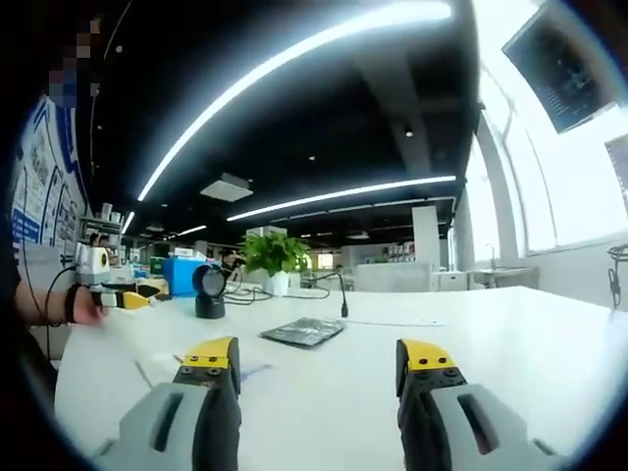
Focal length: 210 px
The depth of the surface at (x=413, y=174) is 350 centimeters.
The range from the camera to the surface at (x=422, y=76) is 149 centimeters.
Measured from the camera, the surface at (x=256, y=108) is 206 centimeters away.
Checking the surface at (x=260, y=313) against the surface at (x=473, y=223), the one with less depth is the surface at (x=260, y=313).
